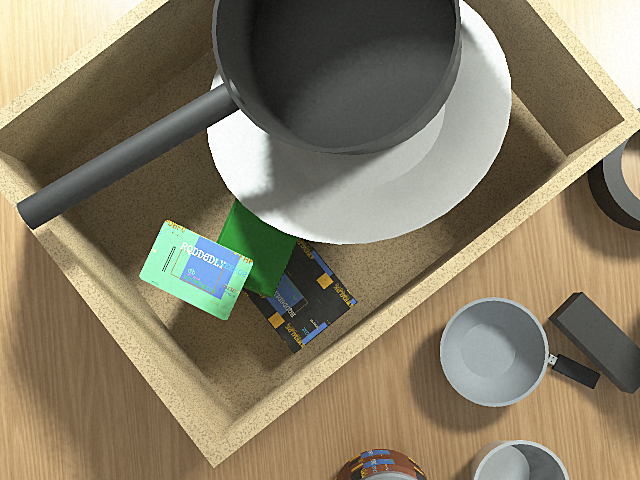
Looking through the camera, the plug located at (574, 370) is about 84.3 centimeters away.
The depth of the card located at (196, 269) is 78.5 centimeters.
Seen from the camera, pixel (418, 408) lies at a depth of 84.8 centimeters.
